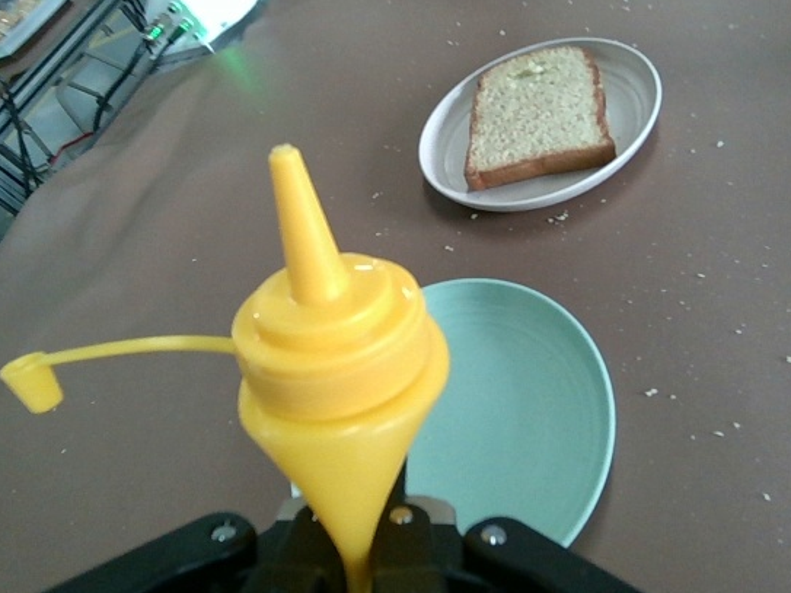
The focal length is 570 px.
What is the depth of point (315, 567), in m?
0.10
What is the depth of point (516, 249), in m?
0.42
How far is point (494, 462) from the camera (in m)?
0.32
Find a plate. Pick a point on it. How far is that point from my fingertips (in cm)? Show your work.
Where the fingertips would meet: pixel (380, 474), depth ≈ 16.4 cm
Plate: pixel (632, 83), depth ≈ 45.4 cm
Forward = object depth - fingertip depth = 45.4 - 16.4 = 29.0 cm
Right of the fingertips ≈ 18.5 cm
Down from the fingertips ≈ -21.0 cm
Total distance = sqrt(forward^2 + right^2 + down^2) = sqrt(29.0^2 + 18.5^2 + (-21.0)^2) = 40.3 cm
